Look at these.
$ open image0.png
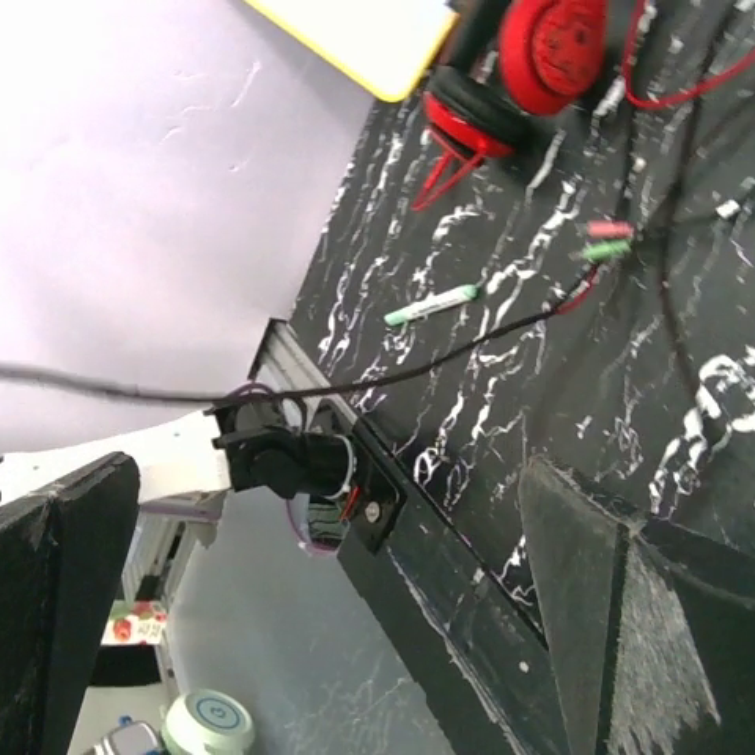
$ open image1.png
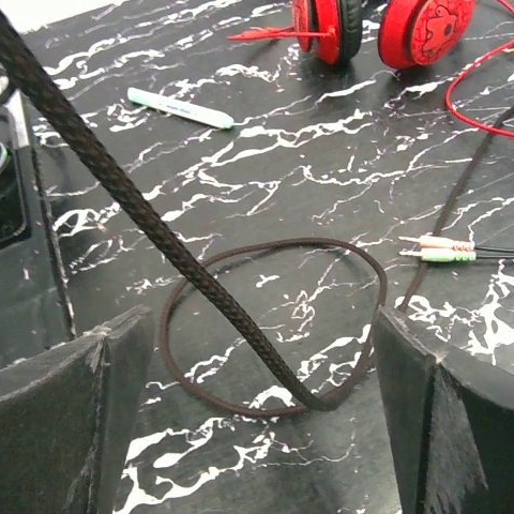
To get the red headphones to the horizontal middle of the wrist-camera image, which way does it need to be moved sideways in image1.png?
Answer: left
